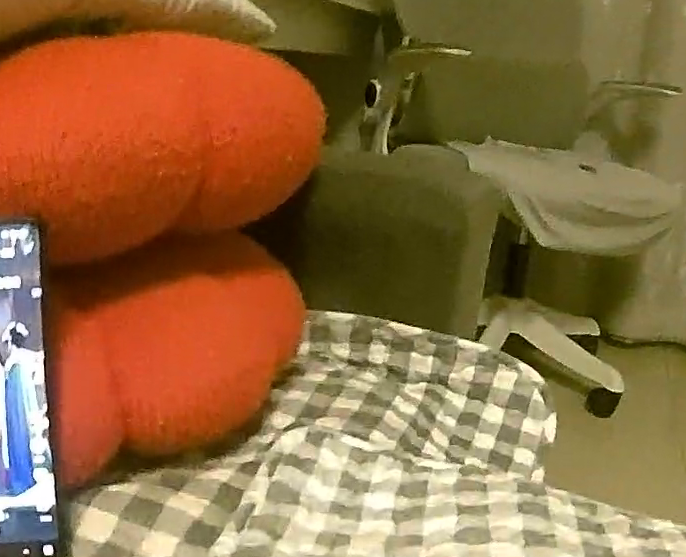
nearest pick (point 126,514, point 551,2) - Point 126,514
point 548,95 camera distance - 1.5 m
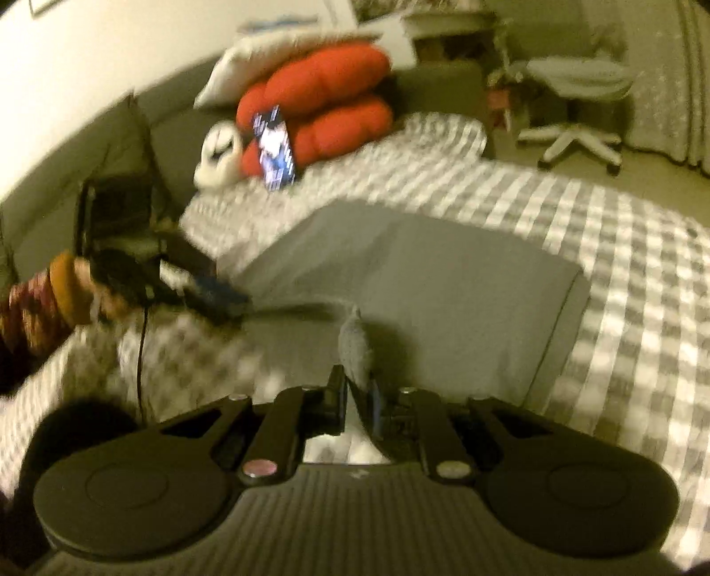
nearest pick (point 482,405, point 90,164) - Point 482,405
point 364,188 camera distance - 0.4 m
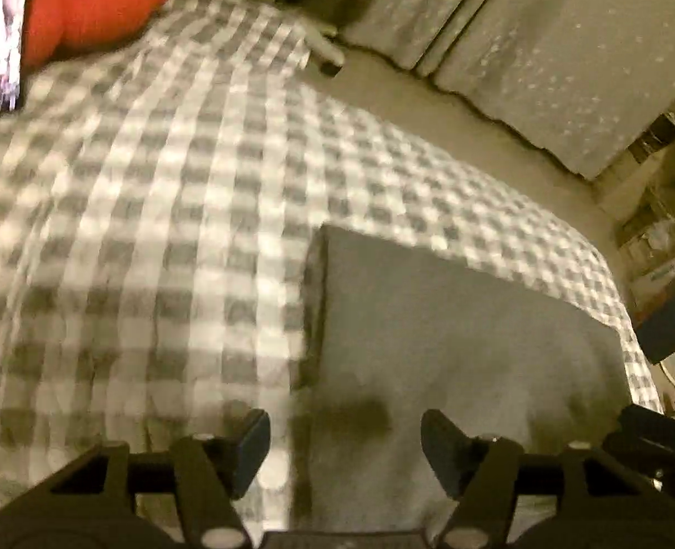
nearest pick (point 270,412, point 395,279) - Point 270,412
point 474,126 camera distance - 1.6 m
